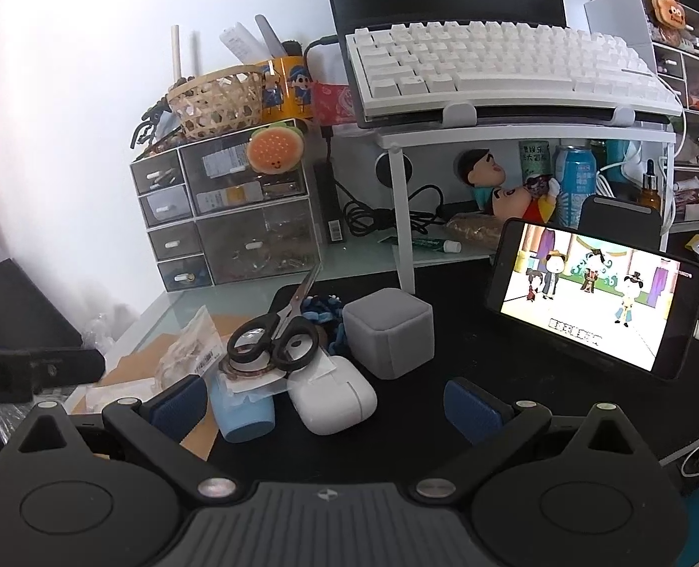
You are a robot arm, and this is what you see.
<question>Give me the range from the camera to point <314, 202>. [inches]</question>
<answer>17.7 in</answer>
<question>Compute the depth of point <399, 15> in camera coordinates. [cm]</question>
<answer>39.7 cm</answer>
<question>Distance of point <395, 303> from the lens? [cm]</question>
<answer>26.0 cm</answer>
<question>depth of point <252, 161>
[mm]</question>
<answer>378 mm</answer>
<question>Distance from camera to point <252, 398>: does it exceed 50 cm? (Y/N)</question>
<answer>N</answer>
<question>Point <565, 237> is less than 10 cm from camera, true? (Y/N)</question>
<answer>N</answer>
